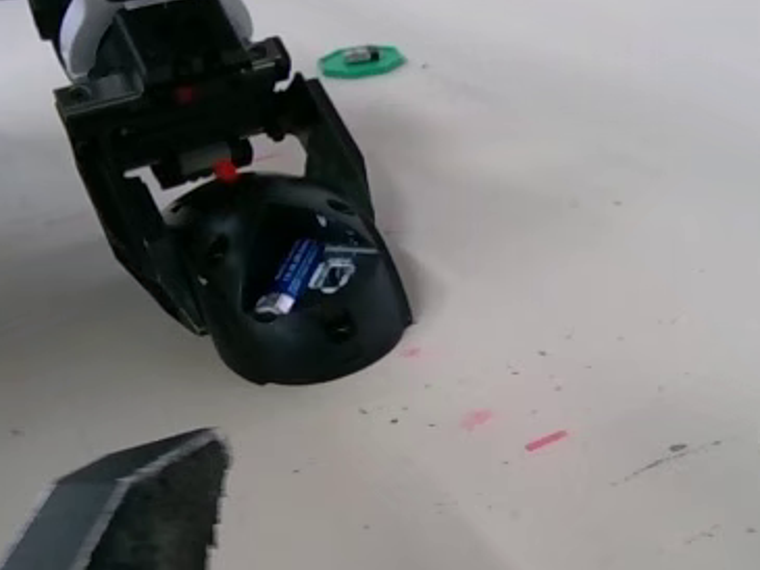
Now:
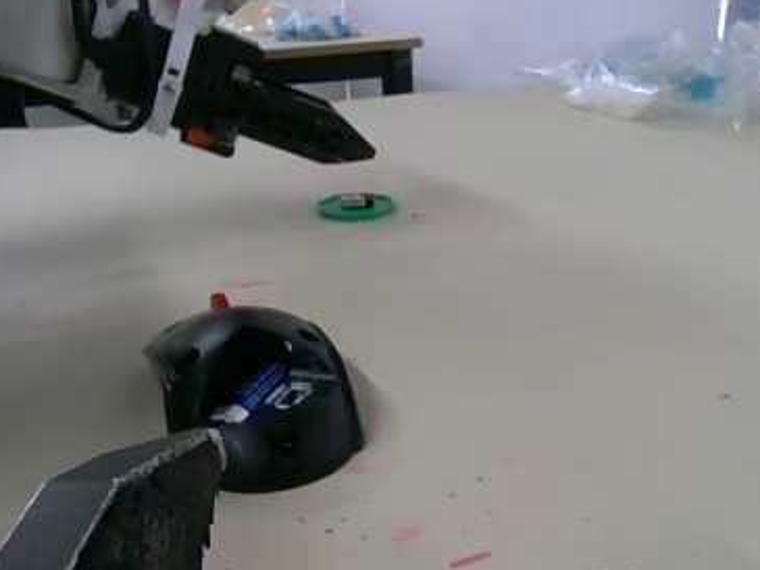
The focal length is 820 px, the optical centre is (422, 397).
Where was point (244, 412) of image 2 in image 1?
[289, 300]
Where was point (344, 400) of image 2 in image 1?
[389, 276]
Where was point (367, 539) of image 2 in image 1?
[434, 426]
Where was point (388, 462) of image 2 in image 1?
[443, 341]
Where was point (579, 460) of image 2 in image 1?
[643, 325]
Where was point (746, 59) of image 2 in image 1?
out of view
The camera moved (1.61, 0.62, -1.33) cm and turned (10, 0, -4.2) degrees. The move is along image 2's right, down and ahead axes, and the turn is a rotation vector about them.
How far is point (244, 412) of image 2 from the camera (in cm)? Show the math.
Match in image 1: (289, 300)
Lens distortion: small
With the camera's turn undone = (289, 300) rotated by (-10, 0, 4.2) degrees = (292, 434)
Parallax in x = 292 - 244 = 48 px
Pixels from centre = 292 - 422 = -130 px
Depth = (focal length * move right - pixels from centre * move ahead) / parallax = (820 * 1.61 - (-130) * (-1.33)) / 48 = (1320.2 - 172.9) / 48 = 1147.3 / 48 = 23.9 cm
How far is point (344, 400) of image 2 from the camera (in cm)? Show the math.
Match in image 1: (389, 276)
Lens distortion: small
With the camera's turn undone = (389, 276) rotated by (-10, 0, 4.2) degrees = (393, 418)
Parallax in x = 393 - 344 = 49 px
Pixels from centre = 393 - 422 = -29 px
Depth = (focal length * move right - pixels from centre * move ahead) / parallax = (820 * 1.61 - (-29) * (-1.33)) / 49 = (1320.2 - 38.57) / 49 = 1281.63 / 49 = 26.2 cm
